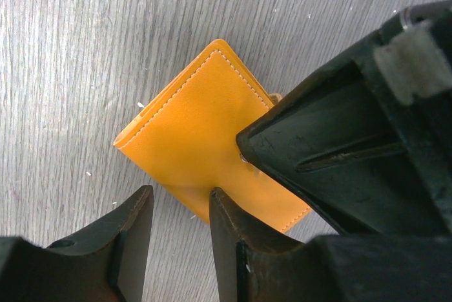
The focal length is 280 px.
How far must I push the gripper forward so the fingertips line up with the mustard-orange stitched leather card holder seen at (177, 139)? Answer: 1.0 cm
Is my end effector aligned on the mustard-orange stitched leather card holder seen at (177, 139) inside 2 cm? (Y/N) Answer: N
